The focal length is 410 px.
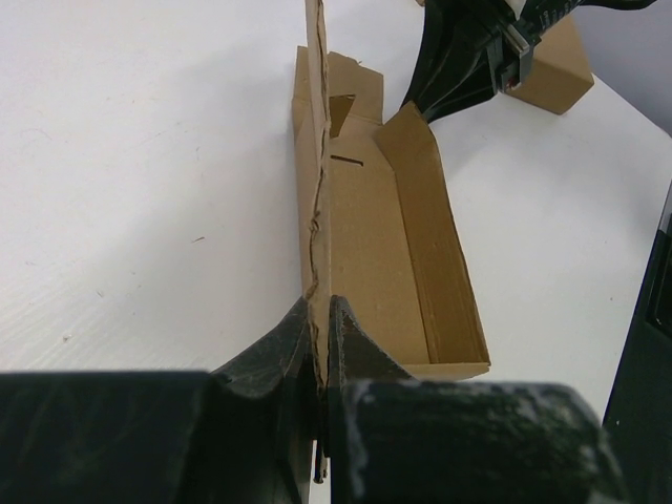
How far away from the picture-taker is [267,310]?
26.0cm

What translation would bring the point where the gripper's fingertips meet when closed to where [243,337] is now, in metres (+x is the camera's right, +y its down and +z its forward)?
(-0.054, 0.033, 0.098)

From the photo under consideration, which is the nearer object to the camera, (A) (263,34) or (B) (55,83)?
(B) (55,83)

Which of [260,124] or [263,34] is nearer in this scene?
[260,124]

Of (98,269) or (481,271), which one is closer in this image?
(98,269)

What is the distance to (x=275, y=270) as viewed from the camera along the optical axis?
0.28 meters

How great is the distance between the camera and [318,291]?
136 mm

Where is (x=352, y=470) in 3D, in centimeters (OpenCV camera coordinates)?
(0.1, 1.6, 3.0)

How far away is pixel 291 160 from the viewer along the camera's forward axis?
0.32 metres

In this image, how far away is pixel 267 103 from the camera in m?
0.34

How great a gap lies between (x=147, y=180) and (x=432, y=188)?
0.665 feet

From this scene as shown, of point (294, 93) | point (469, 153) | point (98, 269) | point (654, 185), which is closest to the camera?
point (98, 269)

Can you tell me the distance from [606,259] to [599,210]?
0.07 m

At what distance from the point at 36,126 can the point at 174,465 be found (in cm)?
31.3

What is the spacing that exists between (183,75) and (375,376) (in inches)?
12.82

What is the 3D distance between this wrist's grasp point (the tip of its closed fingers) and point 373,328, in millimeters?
131

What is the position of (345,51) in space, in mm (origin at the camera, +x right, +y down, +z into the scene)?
(5, -204, 409)

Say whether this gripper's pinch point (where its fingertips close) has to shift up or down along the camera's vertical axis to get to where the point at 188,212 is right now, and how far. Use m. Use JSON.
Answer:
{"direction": "up", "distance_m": 0.045}

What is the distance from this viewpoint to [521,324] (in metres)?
0.33

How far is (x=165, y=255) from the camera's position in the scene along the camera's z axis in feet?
0.83

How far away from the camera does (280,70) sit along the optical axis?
1.197 feet

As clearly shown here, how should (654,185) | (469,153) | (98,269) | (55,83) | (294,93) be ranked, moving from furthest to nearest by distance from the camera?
(654,185) → (469,153) → (294,93) → (55,83) → (98,269)

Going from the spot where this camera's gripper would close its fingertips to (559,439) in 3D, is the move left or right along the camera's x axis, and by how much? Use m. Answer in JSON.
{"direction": "right", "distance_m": 0.021}

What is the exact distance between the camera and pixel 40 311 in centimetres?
21.6

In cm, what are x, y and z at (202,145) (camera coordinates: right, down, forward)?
(-10.1, -8.1, 30.0)

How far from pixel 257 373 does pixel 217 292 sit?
187 millimetres

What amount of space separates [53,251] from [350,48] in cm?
32.6
